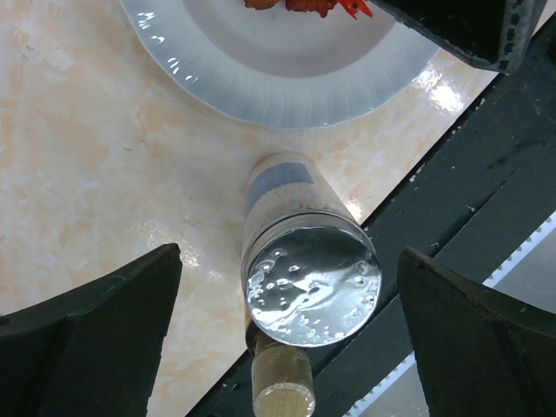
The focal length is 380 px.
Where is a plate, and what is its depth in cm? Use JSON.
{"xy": [290, 69], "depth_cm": 24.0}
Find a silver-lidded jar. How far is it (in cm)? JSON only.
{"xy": [310, 271], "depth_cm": 14.8}
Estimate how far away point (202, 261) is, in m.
0.306
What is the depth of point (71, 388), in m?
0.077
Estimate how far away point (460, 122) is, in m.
0.286
